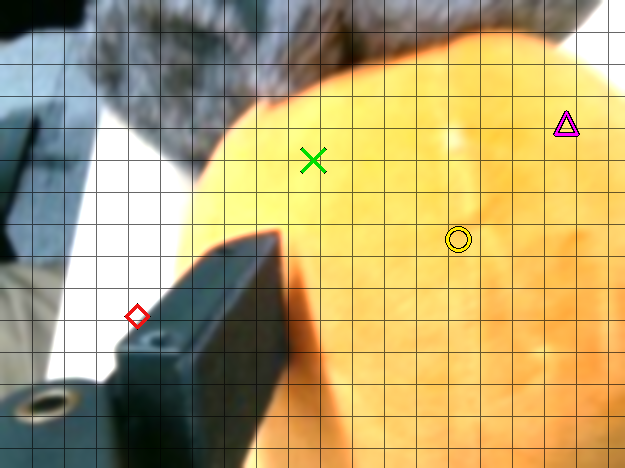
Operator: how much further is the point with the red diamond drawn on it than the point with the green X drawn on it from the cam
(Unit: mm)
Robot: 98 millimetres
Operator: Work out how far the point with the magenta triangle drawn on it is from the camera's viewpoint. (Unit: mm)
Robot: 111 millimetres
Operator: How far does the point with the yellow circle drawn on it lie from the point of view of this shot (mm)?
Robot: 104 millimetres
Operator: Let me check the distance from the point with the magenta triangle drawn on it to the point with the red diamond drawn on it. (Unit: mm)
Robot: 159 millimetres
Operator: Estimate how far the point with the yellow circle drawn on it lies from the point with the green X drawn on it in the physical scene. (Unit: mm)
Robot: 34 millimetres
